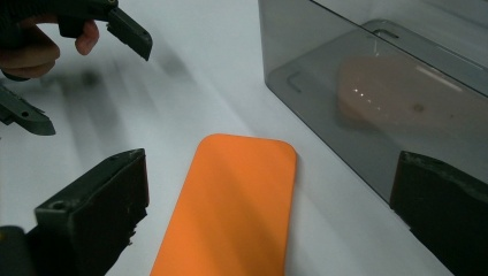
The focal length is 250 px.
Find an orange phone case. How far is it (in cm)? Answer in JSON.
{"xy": [226, 237], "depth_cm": 15.0}
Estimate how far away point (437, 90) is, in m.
0.10
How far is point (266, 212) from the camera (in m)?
0.16
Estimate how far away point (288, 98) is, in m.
0.21
